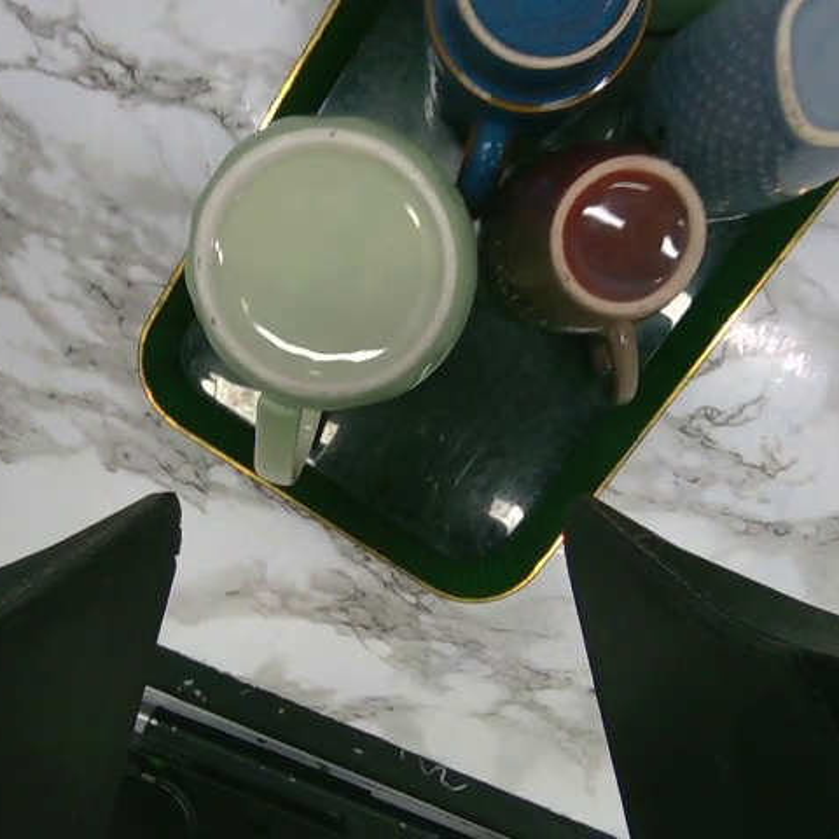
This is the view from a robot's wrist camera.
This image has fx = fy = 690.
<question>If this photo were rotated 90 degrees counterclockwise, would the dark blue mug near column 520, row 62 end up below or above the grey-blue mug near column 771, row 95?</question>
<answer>Below</answer>
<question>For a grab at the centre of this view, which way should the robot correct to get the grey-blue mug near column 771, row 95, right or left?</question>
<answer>Right</answer>
